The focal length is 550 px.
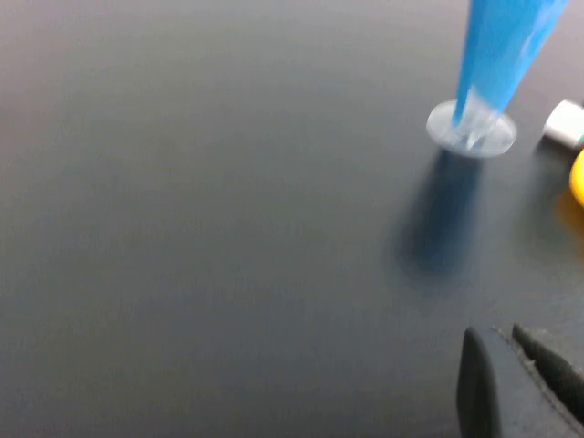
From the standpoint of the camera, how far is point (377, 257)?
0.260 metres

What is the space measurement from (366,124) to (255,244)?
5.01 inches

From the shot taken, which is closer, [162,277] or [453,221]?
[162,277]

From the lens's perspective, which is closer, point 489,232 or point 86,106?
point 489,232

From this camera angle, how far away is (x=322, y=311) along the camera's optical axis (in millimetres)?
234

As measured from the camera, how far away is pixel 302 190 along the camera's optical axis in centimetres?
29.5

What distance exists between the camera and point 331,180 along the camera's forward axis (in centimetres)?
30.3

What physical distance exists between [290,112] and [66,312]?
188 mm

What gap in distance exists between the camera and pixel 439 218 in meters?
0.283

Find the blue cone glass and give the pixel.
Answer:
(471, 128)

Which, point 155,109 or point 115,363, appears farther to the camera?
point 155,109

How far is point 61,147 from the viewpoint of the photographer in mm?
312

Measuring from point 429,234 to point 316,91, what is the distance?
146 millimetres

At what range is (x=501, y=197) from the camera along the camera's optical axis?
11.76 inches

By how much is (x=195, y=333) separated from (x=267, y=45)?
270 mm

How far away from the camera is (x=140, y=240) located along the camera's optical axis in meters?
0.260

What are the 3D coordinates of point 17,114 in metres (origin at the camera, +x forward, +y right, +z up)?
(0.335, -0.165, 0.066)

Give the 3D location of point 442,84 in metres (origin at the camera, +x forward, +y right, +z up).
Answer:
(0.389, 0.103, 0.098)
